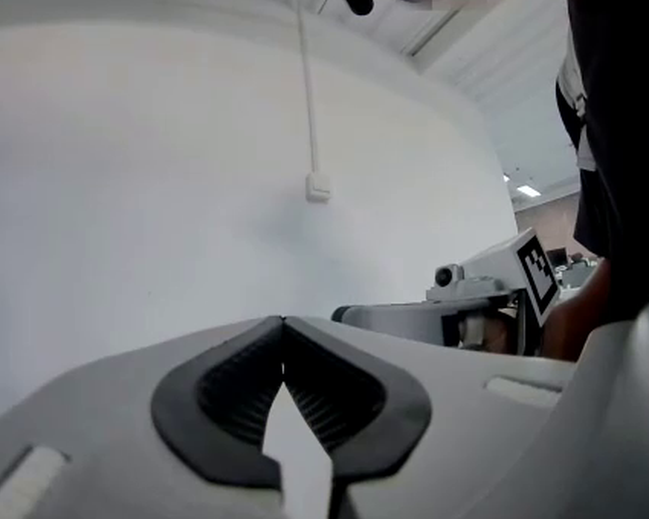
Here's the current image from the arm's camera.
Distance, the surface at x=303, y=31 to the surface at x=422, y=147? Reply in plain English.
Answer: The vector from the surface at x=303, y=31 to the surface at x=422, y=147 has a length of 100.9 centimeters.
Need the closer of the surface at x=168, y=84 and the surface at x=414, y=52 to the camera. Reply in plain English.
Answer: Looking at the surface at x=168, y=84 and the surface at x=414, y=52, the camera sits closer to the surface at x=168, y=84.
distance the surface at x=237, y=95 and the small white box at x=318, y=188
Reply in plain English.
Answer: The 3D distance between the surface at x=237, y=95 and the small white box at x=318, y=188 comes to 50.9 centimeters.
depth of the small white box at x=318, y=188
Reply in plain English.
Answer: By my estimate, the small white box at x=318, y=188 is 79.0 centimeters from the camera.
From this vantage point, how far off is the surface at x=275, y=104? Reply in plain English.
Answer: The distance between the lens and the surface at x=275, y=104 is 79.3 centimeters.
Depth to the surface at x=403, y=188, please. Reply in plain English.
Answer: Along the camera's viewing axis, the surface at x=403, y=188 is 110.2 centimeters out.
